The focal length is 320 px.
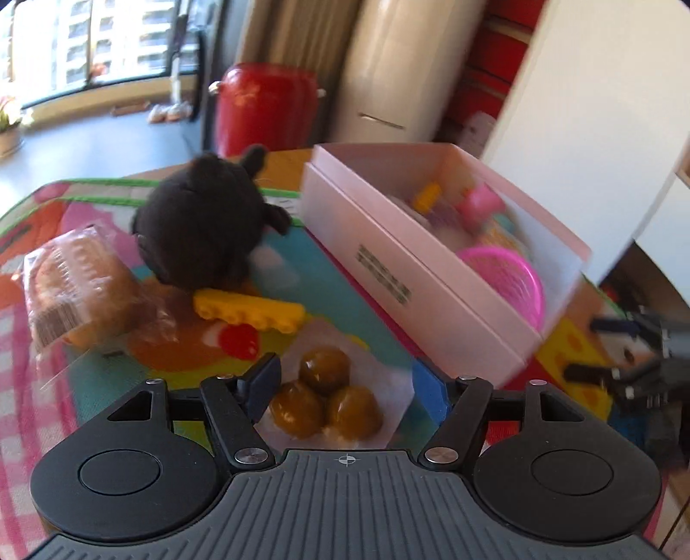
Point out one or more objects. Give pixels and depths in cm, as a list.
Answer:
- yellow toy brick (250, 310): 16.9 cm
- pink-white box (388, 259): 19.2 cm
- wrapped bread packet (73, 293): 11.2 cm
- red stool (268, 112): 70.0 cm
- pink basket (513, 284): 18.6 cm
- black plush toy (203, 228): 14.8 cm

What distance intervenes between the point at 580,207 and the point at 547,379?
2.017 ft

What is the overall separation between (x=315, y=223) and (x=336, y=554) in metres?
0.223

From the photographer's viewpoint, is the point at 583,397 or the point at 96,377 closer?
the point at 96,377

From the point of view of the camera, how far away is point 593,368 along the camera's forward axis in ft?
0.620

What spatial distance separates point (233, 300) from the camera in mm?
168

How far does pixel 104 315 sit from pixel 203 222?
2.69 inches

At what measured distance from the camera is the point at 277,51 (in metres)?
0.775

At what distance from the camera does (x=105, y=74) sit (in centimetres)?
171.8

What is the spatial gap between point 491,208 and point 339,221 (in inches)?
6.81

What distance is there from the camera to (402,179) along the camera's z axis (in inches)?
11.99

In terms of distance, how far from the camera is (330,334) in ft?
0.606

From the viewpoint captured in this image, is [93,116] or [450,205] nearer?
[450,205]

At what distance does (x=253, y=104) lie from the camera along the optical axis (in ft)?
2.213

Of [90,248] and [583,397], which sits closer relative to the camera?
[90,248]

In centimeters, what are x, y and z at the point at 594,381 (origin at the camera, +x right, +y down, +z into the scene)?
(19.3, 7.8, 18.4)

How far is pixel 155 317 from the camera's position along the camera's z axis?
156 millimetres

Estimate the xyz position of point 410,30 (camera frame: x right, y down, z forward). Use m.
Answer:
(0.182, -0.682, 0.663)
